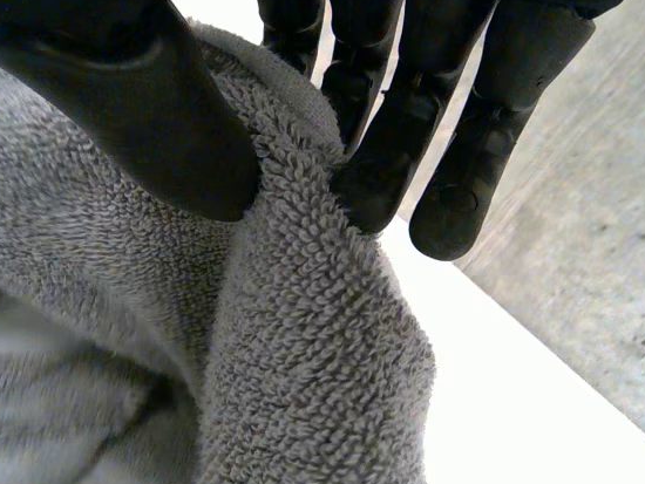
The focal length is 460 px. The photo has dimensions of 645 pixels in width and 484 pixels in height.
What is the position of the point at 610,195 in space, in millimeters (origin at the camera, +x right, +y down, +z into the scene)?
(333, -54, 549)

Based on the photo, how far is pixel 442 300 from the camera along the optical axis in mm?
554

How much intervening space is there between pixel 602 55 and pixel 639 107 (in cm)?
7.6

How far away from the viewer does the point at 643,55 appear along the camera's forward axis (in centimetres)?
53.3

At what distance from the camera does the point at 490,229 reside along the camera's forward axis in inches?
24.86

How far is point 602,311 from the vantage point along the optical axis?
551mm

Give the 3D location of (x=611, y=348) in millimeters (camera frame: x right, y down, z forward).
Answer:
(334, 124, 544)

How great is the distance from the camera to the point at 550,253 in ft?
1.92

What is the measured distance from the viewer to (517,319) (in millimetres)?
607

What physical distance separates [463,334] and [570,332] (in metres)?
0.16

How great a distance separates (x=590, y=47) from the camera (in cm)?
56.4

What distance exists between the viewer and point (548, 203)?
59.0cm

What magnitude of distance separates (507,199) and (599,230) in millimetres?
113

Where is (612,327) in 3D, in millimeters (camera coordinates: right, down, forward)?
(335, 99, 544)

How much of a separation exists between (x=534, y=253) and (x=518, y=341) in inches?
4.57

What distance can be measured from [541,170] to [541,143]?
34 mm

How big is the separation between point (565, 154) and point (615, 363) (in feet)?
0.83

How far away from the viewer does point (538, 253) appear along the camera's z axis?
59.5 centimetres
